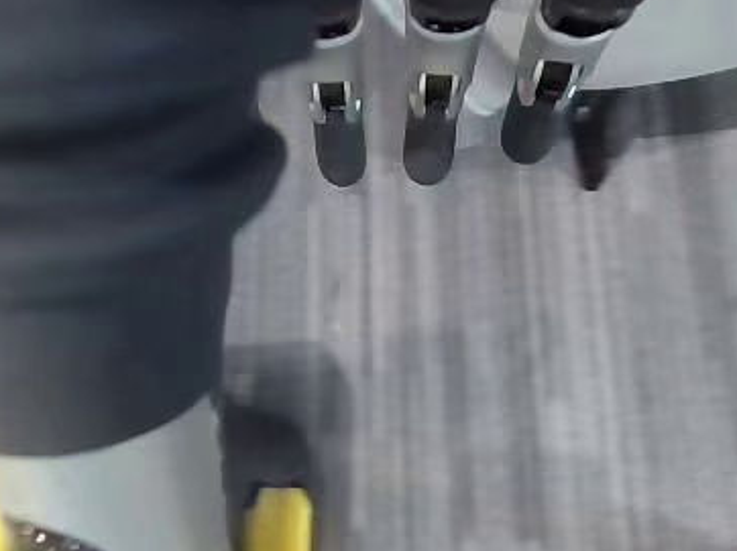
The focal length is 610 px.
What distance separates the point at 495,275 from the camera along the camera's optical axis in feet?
2.373

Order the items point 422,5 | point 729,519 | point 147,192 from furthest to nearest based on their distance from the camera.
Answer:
point 729,519, point 422,5, point 147,192

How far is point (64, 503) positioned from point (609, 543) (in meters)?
0.619

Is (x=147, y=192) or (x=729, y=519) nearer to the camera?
(x=147, y=192)

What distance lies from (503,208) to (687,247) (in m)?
0.203

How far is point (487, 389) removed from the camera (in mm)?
680

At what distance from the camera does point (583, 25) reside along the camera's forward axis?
126 mm

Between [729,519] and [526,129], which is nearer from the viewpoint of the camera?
[526,129]

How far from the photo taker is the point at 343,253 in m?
0.854

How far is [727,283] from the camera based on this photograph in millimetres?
605

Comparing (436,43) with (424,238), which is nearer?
(436,43)

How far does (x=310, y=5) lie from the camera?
68 mm

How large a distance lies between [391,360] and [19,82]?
71.5 centimetres

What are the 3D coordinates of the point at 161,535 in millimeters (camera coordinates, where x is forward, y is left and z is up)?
(74, 26, -33)

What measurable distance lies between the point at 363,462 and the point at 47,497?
68.6 cm

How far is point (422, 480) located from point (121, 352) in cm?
66.5

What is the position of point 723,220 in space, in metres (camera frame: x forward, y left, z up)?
(0.627, -0.353, 0.053)

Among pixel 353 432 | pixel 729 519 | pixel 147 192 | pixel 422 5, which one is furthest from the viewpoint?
pixel 353 432

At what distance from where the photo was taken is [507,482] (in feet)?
2.083

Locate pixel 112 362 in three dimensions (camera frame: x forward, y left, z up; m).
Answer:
(0.059, 0.025, -0.009)

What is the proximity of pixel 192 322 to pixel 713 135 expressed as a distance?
0.720 m

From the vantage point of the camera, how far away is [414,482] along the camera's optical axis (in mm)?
682

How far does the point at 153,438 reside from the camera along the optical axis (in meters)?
0.068
